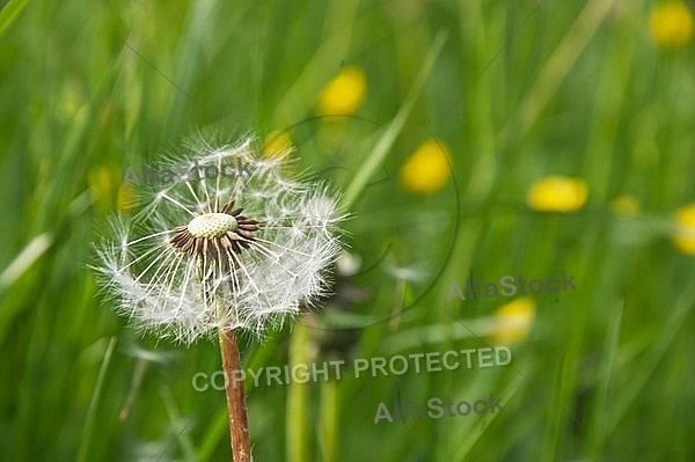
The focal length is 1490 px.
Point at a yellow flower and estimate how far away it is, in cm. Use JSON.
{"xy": [557, 195], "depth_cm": 56.3}
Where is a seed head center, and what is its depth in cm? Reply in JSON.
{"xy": [212, 225], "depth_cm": 25.5}
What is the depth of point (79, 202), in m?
0.459
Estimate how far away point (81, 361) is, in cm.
45.7
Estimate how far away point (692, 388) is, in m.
0.585
